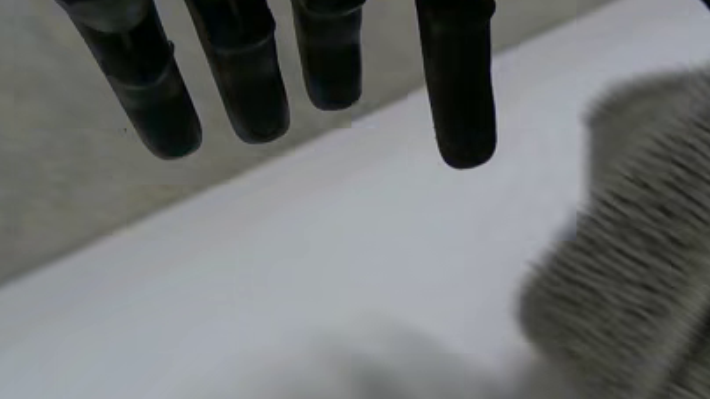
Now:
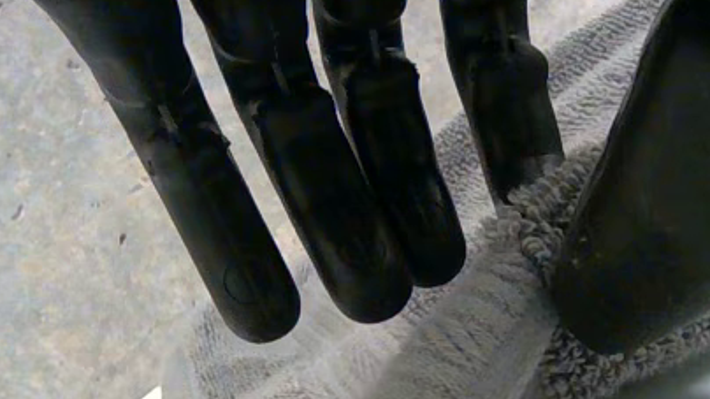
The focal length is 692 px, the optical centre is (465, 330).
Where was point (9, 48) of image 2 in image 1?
out of view
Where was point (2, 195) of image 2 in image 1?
out of view
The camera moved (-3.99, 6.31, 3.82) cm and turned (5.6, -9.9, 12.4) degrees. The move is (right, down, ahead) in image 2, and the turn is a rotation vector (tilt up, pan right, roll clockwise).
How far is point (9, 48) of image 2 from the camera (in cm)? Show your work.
In image 1: out of view, so can't triangulate
Depth by eye ≈ 45.4 cm
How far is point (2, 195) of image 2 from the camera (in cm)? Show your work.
In image 1: out of view, so can't triangulate
Depth by eye ≈ 45.9 cm
